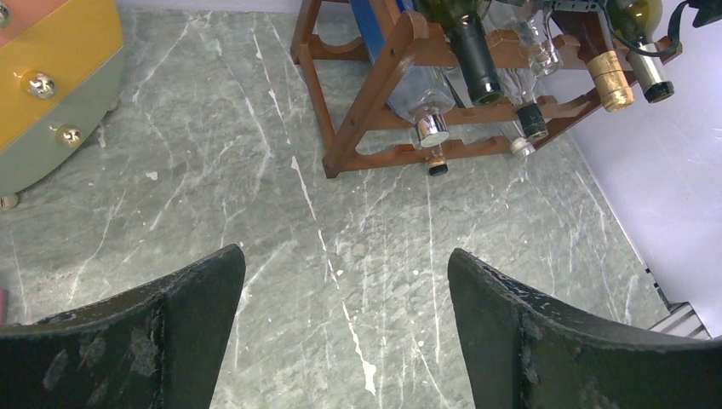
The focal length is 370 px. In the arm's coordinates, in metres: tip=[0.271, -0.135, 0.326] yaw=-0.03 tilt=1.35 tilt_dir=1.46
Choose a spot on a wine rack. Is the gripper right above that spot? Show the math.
Wine rack: at (415, 37)
Going straight down, the gripper lands at: (253, 333)
Offset right in the image ≈ 0.071 m
Offset up in the image ≈ 0.209 m
Image right, in the arm's axes = (cos(yaw), sin(yaw)) = (cos(-0.03), sin(-0.03)) = (1.000, -0.030)
Image up, in the arm's axes = (-sin(yaw), cos(yaw)) = (0.030, 1.000)
Move = offset right * image right + offset up * image up = 0.071 * (1.000, -0.030) + 0.209 * (0.030, 1.000) = (0.077, 0.207) m
Target = tip + move = (0.271, -0.135) + (0.077, 0.207) = (0.348, 0.072) m
Distance to move = sqrt(0.077^2 + 0.207^2) = 0.221 m
Lined up (within 0.02 m)? 0.221 >= 0.02, so no
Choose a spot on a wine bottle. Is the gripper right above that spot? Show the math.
Wine bottle: at (465, 21)
Going straight down, the gripper lands at: (253, 333)
Offset right in the image ≈ 0.123 m
Offset up in the image ≈ 0.249 m
Image right, in the arm's axes = (cos(yaw), sin(yaw)) = (cos(-0.03), sin(-0.03)) = (1.000, -0.030)
Image up, in the arm's axes = (-sin(yaw), cos(yaw)) = (0.030, 1.000)
Move = offset right * image right + offset up * image up = 0.123 * (1.000, -0.030) + 0.249 * (0.030, 1.000) = (0.130, 0.245) m
Target = tip + move = (0.271, -0.135) + (0.130, 0.245) = (0.401, 0.110) m
Distance to move = sqrt(0.130^2 + 0.245^2) = 0.277 m
Lined up (within 0.02 m)? 0.277 >= 0.02, so no
